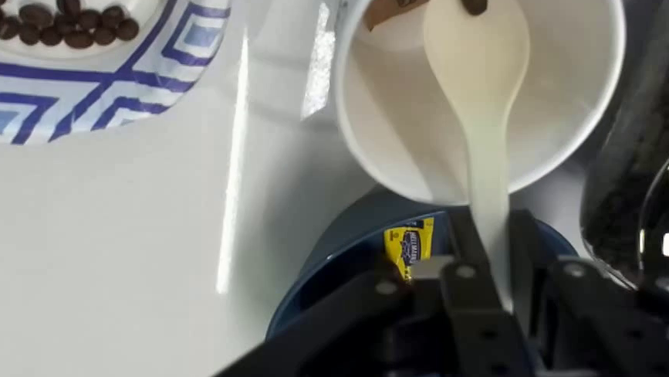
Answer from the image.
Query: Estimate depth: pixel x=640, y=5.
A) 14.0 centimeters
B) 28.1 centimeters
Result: B
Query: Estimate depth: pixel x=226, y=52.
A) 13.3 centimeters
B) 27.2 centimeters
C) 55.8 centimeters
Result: B
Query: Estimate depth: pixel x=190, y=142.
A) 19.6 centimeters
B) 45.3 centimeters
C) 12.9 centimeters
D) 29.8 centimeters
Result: D
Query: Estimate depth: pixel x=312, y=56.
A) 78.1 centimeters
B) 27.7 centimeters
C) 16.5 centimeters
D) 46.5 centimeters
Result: B
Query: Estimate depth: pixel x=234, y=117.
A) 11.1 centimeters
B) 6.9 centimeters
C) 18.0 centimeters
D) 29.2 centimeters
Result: D
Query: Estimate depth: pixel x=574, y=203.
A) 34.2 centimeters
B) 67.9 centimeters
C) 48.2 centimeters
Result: A
